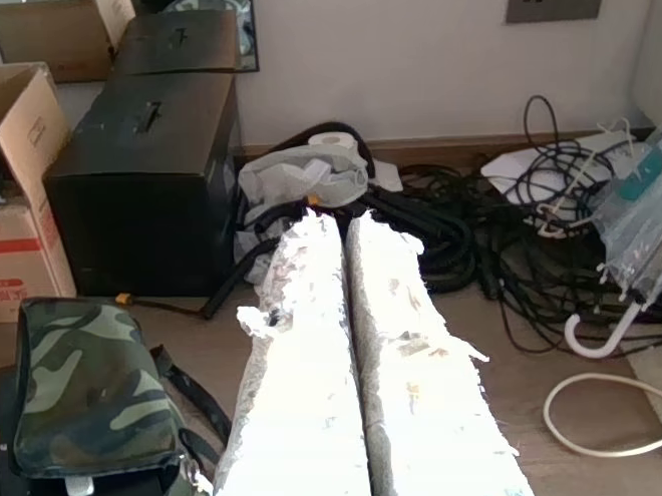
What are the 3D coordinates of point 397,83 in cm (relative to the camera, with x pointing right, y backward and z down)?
(13.2, -132.9, -32.8)

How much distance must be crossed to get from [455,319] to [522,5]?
2.018 feet

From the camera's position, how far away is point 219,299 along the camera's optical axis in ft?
3.538

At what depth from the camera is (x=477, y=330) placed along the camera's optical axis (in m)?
1.045

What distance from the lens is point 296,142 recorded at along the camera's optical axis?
136.3cm

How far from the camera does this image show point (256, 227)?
116.8 cm

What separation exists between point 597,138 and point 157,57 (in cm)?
90.3

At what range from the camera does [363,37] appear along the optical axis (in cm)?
126.8

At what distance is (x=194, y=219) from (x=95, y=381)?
1.095 feet

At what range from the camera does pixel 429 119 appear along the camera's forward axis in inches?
54.55

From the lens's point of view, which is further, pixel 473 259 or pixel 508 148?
pixel 508 148

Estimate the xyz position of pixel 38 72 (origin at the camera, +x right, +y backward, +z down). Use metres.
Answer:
(-0.472, -1.029, -0.283)

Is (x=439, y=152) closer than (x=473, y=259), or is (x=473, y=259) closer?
(x=473, y=259)

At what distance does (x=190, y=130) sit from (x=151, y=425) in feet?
1.739

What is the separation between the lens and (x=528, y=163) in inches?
50.50

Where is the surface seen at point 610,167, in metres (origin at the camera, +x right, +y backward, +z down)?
(0.522, -1.258, -0.149)

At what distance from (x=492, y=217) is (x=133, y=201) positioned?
2.160 feet

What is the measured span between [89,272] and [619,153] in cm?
101.5

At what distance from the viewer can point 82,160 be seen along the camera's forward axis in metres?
0.997

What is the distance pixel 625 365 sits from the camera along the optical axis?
975mm

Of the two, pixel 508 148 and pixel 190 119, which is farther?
pixel 508 148
